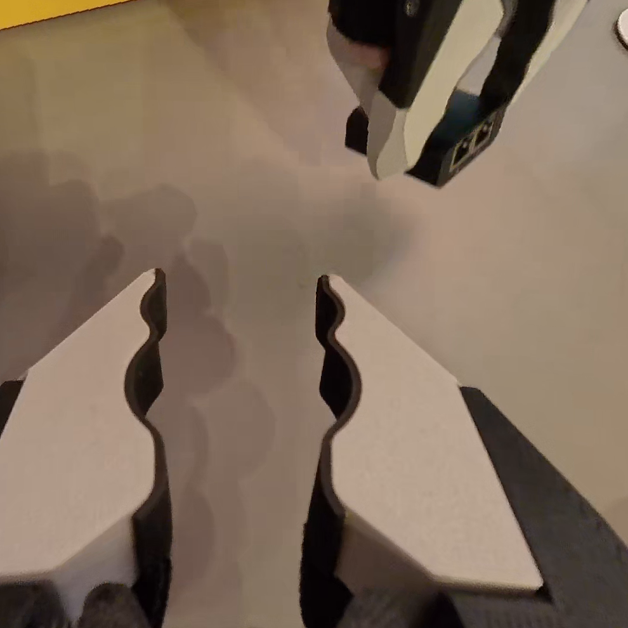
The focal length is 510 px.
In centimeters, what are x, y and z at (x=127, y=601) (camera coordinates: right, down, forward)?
(-2.2, 3.3, 5.6)

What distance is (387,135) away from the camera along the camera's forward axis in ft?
0.677

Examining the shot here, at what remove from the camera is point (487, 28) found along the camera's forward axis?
0.181 m

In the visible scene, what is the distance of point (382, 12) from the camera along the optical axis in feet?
0.571

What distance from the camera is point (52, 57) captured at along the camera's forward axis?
0.287 meters

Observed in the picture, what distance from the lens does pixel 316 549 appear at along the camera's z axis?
0.668ft

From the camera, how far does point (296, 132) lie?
0.991 feet

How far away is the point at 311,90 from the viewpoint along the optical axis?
12.55 inches

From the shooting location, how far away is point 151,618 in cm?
18.1

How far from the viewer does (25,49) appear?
0.285 m

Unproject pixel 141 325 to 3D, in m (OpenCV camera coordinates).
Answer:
(-0.038, 0.003, 0.103)

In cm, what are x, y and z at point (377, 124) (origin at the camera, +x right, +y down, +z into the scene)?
(2.1, -7.3, 20.7)
